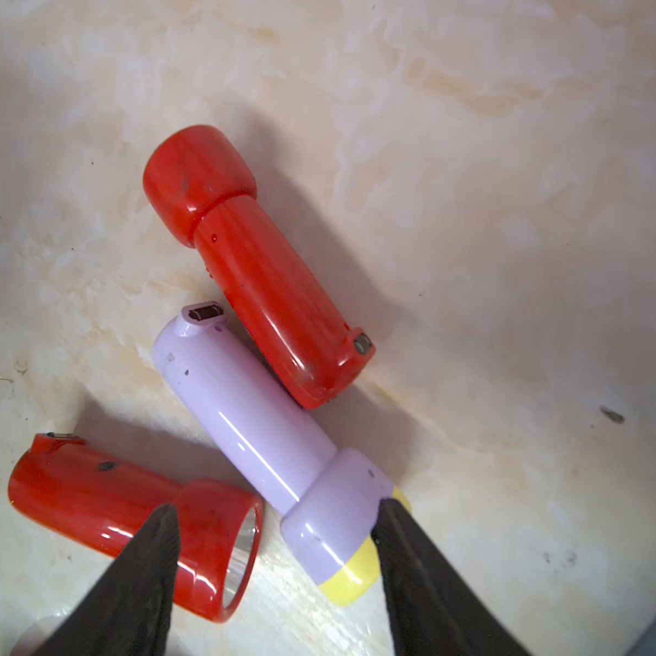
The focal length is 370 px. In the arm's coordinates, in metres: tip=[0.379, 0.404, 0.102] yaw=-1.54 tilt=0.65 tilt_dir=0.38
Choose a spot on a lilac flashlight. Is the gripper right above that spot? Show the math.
Lilac flashlight: at (325, 486)
Where the gripper would land: (310, 483)
Error right in the image ≈ 0.006 m
Error up in the image ≈ -0.001 m
Image right, in the arm's axes = (cos(yaw), sin(yaw)) = (cos(-1.54), sin(-1.54)) = (0.031, -1.000)
Image up, in the arm's axes = (-sin(yaw), cos(yaw)) = (1.000, 0.031)
Move = error right * image right + error up * image up = 0.006 * (0.031, -1.000) + (-0.001) * (1.000, 0.031) = (-0.001, -0.006) m
Goal = tip + move = (0.379, 0.404) + (-0.001, -0.006) = (0.378, 0.398) m
Length of the move = sqrt((-0.001)^2 + (-0.006)^2) = 0.006 m
Lined up (within 0.02 m)? 0.006 < 0.02, so yes
